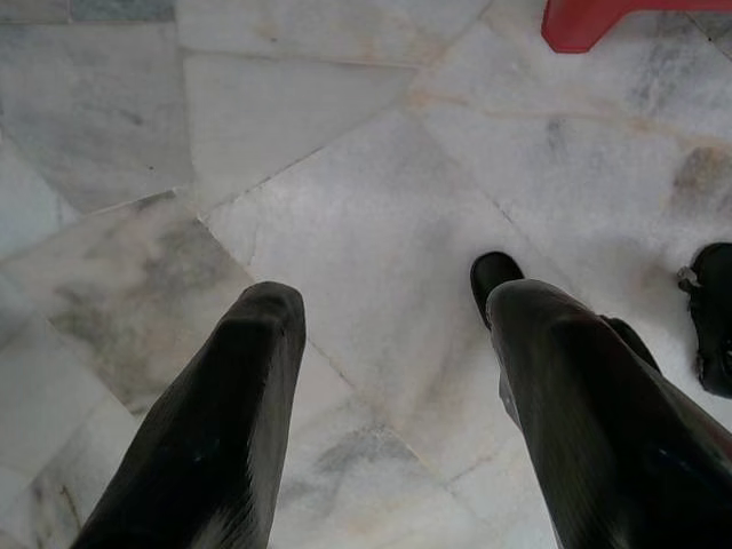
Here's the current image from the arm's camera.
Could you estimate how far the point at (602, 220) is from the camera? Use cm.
It's about 62.8 cm away.
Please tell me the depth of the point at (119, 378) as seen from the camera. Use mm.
Close to 744 mm.
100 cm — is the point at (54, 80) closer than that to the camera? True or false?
true
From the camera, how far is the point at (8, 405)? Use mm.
It's 791 mm away.
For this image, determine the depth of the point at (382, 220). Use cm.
The point at (382, 220) sits about 65.9 cm away.
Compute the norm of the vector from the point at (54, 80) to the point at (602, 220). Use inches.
32.7 in or so.
